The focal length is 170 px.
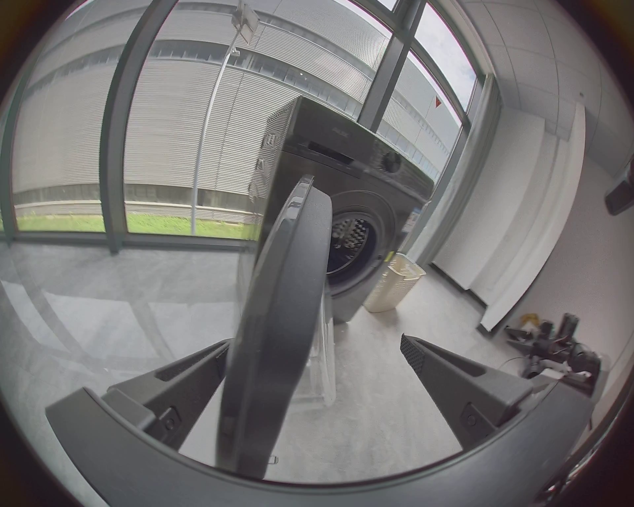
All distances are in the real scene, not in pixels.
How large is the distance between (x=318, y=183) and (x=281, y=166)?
0.097 m

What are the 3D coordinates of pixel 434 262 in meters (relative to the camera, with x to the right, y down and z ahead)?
(1.892, 0.148, 2.438)

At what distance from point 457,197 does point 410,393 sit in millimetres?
2135

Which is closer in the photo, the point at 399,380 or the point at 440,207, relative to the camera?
the point at 399,380

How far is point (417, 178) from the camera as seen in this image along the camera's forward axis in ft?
1.644

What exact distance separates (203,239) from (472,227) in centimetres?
314.4

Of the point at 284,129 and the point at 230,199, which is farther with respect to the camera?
the point at 230,199

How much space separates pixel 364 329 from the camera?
94.5 cm

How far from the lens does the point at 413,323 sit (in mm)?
1140

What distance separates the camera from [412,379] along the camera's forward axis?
71.8 cm

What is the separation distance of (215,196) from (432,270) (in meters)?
2.980

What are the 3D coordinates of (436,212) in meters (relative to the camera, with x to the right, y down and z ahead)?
(1.435, -0.493, 1.794)

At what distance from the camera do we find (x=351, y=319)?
939 millimetres

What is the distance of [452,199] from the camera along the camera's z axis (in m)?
1.652

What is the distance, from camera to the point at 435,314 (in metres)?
1.341

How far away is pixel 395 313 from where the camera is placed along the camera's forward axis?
46.20 inches

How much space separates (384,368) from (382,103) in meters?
1.585

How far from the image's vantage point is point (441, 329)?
117.8 cm

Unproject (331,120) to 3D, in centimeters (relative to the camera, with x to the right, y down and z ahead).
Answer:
(3.0, -28.2, 30.6)

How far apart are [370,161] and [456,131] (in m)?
2.305

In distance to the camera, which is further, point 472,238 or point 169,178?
point 472,238

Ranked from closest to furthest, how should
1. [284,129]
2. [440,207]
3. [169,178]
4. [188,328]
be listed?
[284,129] → [188,328] → [169,178] → [440,207]

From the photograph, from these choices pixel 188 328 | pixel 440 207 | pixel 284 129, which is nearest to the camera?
pixel 284 129
